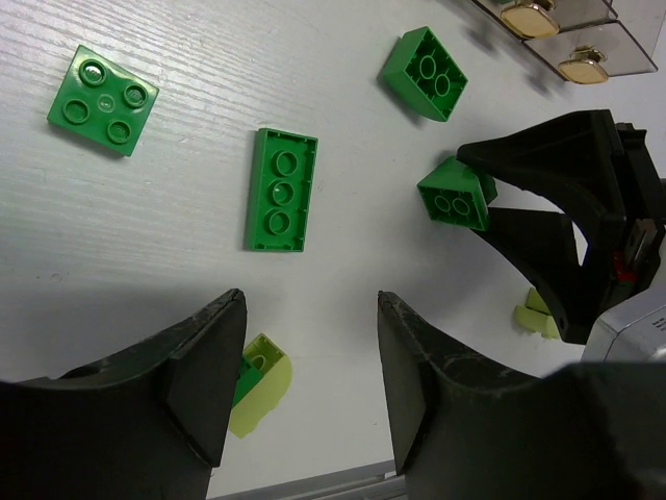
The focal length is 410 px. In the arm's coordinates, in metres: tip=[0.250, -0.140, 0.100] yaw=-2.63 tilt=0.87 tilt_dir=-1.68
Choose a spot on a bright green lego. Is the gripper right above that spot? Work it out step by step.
Bright green lego: at (102, 103)
Going straight down, the gripper lands at: (222, 255)
Offset right in the image ≈ -0.053 m
Offset up in the image ≈ 0.072 m
Image right, in the arm's axes = (cos(yaw), sin(yaw)) = (cos(-2.63), sin(-2.63)) = (-0.872, -0.490)
Image up, in the arm's axes = (-sin(yaw), cos(yaw)) = (0.490, -0.872)
Move = offset right × image right + offset up × image up = -0.053 × (-0.872, -0.490) + 0.072 × (0.490, -0.872) = (0.081, -0.037) m
New position = tip + move = (0.250, -0.140) + (0.081, -0.037) = (0.331, -0.177) m
Distance to move = √(0.081² + (-0.037)²) = 0.089 m
Lined up (within 0.02 m)? 0.089 ≥ 0.02, so no
